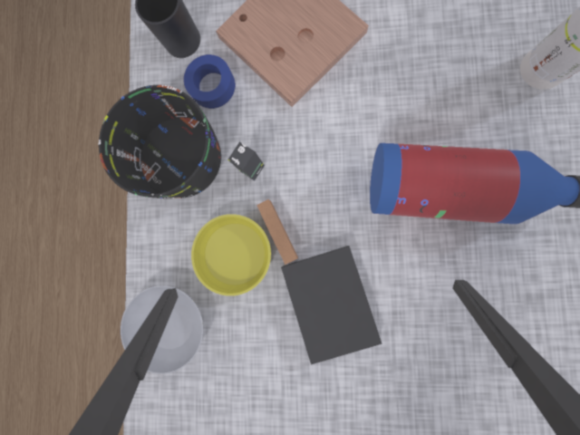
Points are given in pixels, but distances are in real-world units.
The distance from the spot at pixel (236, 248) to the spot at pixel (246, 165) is 3.7in.
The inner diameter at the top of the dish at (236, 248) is 3.1in.
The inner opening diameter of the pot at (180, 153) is 4.1in.
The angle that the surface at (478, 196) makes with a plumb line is 62 deg.
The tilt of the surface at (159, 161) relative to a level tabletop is 0 deg.
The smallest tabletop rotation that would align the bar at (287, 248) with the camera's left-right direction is 64 deg.
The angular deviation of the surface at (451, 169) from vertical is 83 deg.
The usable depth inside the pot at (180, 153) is 2.2in.
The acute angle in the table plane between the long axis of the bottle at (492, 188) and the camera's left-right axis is 5 deg.
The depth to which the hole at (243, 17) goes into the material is 0.3in.
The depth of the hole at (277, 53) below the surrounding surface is 0.3in.
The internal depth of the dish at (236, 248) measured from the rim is 0.6in.
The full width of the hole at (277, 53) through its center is 0.7in.
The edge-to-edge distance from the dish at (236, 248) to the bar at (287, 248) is 0.2in.
